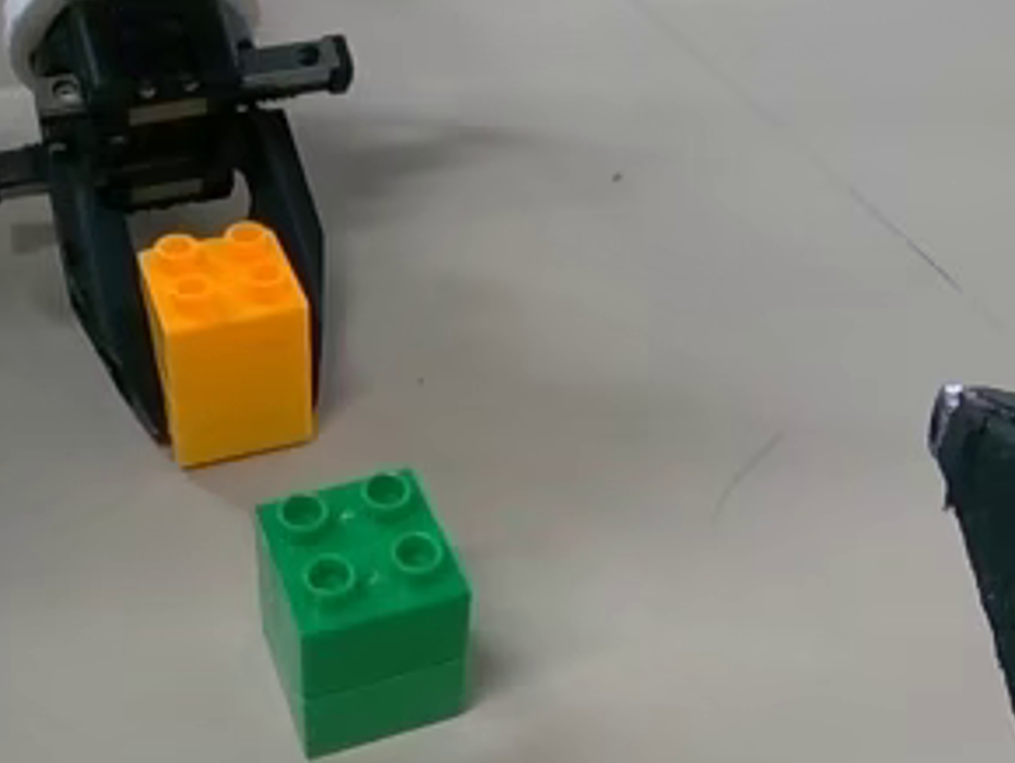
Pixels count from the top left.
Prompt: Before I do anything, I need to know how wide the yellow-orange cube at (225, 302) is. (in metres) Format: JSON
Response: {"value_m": 0.031}

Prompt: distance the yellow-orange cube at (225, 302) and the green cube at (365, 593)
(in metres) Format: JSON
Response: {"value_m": 0.076}

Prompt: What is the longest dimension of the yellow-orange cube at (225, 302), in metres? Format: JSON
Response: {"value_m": 0.048}

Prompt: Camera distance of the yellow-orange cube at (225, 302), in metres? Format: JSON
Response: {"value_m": 0.281}

